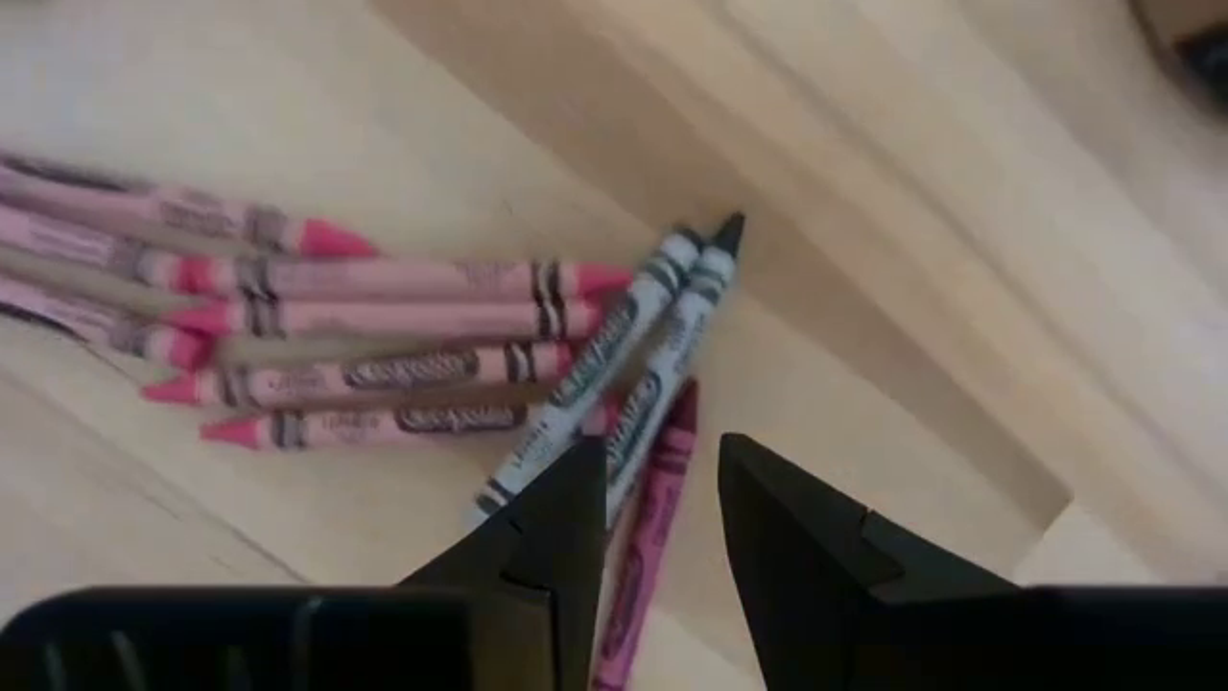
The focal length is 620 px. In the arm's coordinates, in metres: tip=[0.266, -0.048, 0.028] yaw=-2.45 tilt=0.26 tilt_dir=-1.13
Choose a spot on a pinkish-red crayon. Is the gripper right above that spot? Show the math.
Pinkish-red crayon: pixel (513, 363)
Where the gripper would land: (649, 421)
Gap right in the image ~ -0.030 m
Gap up in the image ~ 0.012 m
Image right, in the arm's axes = (cos(yaw), sin(yaw)) = (cos(-2.45), sin(-2.45)) = (-0.770, -0.638)
Image up, in the arm's axes = (-sin(yaw), cos(yaw)) = (0.638, -0.770)
Move = gap right * image right + gap up * image up = -0.030 * (-0.770, -0.638) + 0.012 * (0.638, -0.770) = (0.031, 0.010) m
Goal = tip + move = (0.266, -0.048) + (0.031, 0.010) = (0.297, -0.038) m
Length of the move = sqrt(0.031**2 + 0.010**2) = 0.033 m
Lined up (within 0.02 m)? 0.033 >= 0.02, so no
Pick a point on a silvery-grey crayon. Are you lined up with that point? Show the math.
Silvery-grey crayon: pixel (659, 281)
Where the gripper would land: (649, 421)
Gap right in the image ~ 0.001 m
Gap up in the image ~ 0.030 m
Image right, in the arm's axes = (cos(yaw), sin(yaw)) = (cos(-2.45), sin(-2.45)) = (-0.770, -0.638)
Image up, in the arm's axes = (-sin(yaw), cos(yaw)) = (0.638, -0.770)
Move = gap right * image right + gap up * image up = 0.001 * (-0.770, -0.638) + 0.030 * (0.638, -0.770) = (0.018, -0.024) m
Goal = tip + move = (0.266, -0.048) + (0.018, -0.024) = (0.284, -0.072) m
Length of the move = sqrt(0.018**2 + (-0.024)**2) = 0.030 m
Lined up (within 0.02 m)? 0.030 >= 0.02, so no
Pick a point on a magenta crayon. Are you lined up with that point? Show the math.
Magenta crayon: pixel (108, 200)
Where the gripper would land: (649, 421)
Gap right in the image ~ -0.112 m
Gap up in the image ~ 0.046 m
Image right, in the arm's axes = (cos(yaw), sin(yaw)) = (cos(-2.45), sin(-2.45)) = (-0.770, -0.638)
Image up, in the arm's axes = (-sin(yaw), cos(yaw)) = (0.638, -0.770)
Move = gap right * image right + gap up * image up = -0.112 * (-0.770, -0.638) + 0.046 * (0.638, -0.770) = (0.116, 0.036) m
Goal = tip + move = (0.266, -0.048) + (0.116, 0.036) = (0.382, -0.012) m
Length of the move = sqrt(0.116**2 + 0.036**2) = 0.121 m
Lined up (within 0.02 m)? 0.121 >= 0.02, so no
